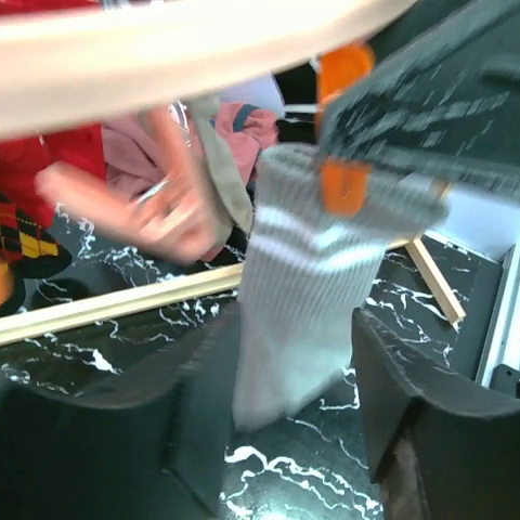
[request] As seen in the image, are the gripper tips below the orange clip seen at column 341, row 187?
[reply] Yes.
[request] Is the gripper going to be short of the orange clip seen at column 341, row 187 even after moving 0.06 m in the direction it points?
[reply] No
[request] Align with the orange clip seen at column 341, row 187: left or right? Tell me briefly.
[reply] The answer is right.
